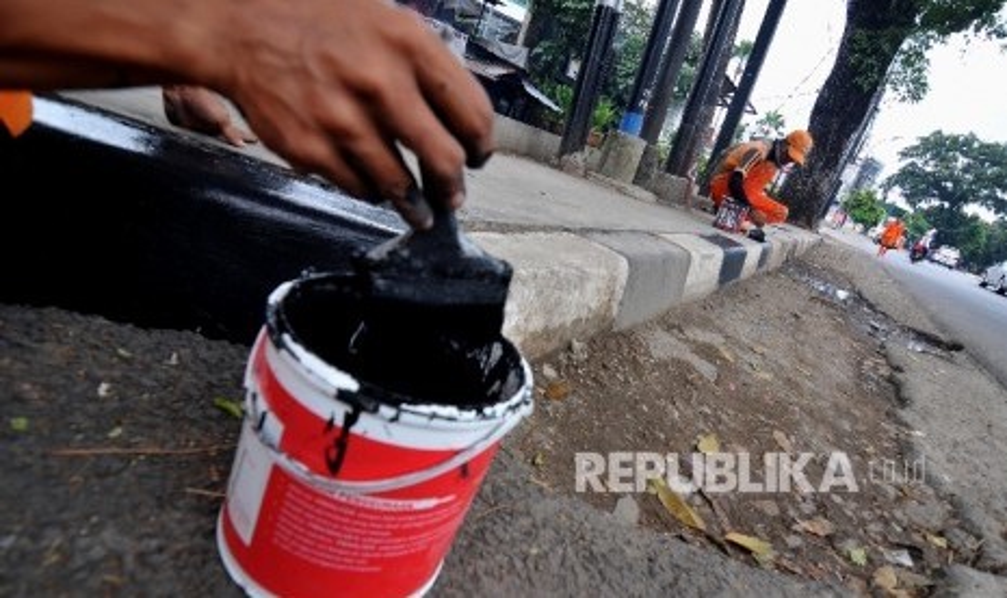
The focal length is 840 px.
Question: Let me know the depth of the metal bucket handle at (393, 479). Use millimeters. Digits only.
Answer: 527

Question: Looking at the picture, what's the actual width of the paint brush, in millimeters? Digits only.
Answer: 101

